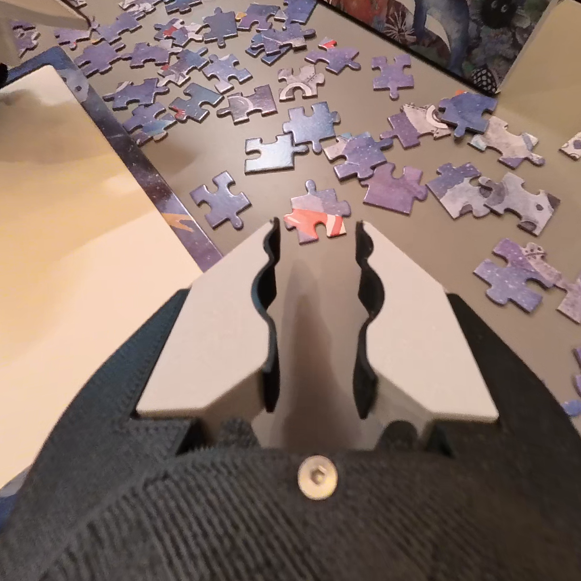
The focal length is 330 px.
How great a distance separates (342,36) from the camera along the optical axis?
223 mm

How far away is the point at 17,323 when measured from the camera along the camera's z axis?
0.640 feet

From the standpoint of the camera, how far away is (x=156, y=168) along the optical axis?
8.40 inches

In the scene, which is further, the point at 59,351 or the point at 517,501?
the point at 59,351

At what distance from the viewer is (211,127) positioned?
21.7 cm

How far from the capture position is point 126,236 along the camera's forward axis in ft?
0.66

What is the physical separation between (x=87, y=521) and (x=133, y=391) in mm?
24

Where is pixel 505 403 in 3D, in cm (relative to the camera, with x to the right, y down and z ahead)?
(4.3, 2.2, 6.4)

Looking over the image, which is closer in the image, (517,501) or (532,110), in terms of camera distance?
(517,501)

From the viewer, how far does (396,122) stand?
19.2 centimetres

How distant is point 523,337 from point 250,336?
13.6 cm

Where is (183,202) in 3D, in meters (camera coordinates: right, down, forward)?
(-0.064, -0.056, 0.203)

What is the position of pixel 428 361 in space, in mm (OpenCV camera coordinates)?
(31, 15, 72)

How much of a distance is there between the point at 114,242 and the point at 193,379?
6.28 inches

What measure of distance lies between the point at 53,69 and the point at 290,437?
0.33 meters

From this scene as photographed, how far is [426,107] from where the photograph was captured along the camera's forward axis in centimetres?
19.1

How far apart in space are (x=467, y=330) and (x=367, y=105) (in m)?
0.18

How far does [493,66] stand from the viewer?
17.3cm

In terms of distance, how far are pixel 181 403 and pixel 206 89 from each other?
0.24 m

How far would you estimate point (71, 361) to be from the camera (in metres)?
0.18
